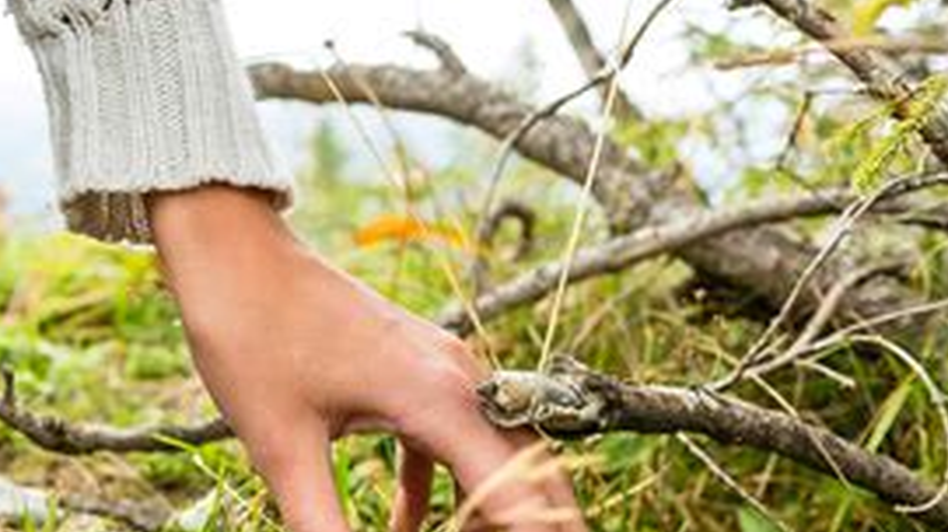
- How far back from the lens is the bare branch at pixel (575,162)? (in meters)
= 0.989
